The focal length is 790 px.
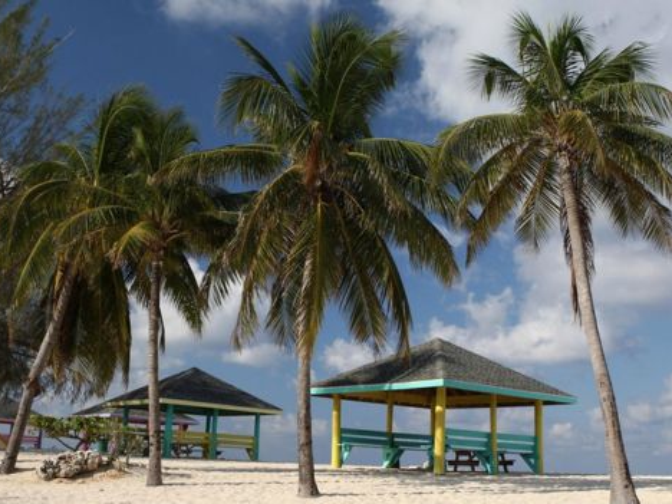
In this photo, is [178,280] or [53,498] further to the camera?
[178,280]

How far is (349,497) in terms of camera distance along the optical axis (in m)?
13.0

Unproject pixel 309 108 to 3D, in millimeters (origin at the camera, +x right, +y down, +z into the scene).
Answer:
(-469, -2523, 13893)

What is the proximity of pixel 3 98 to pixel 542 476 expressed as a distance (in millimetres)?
18975

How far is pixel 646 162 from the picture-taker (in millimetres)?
13527

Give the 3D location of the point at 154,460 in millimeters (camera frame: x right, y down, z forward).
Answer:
(-3351, 3844, 14445)

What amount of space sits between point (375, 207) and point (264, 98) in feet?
9.29

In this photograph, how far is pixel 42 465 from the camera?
1532cm

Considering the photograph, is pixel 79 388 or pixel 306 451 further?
pixel 79 388

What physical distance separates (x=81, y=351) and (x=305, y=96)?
9.08m

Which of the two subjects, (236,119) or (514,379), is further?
(514,379)

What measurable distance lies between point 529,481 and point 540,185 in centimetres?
675

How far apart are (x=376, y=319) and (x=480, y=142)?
3.64 m

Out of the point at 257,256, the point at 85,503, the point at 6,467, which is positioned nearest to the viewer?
the point at 85,503

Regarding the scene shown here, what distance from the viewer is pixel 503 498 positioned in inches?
505

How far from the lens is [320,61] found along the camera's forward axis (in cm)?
1372

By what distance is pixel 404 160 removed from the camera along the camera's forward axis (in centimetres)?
1455

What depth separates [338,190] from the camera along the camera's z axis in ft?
47.4

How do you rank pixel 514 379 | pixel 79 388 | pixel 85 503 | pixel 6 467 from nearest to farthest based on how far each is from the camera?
pixel 85 503
pixel 6 467
pixel 514 379
pixel 79 388

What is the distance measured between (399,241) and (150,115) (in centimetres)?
607

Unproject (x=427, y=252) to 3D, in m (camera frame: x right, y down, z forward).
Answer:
(1.68, 0.00, 14.74)

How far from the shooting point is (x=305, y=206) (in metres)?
14.4

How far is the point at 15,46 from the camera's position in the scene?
78.7 ft
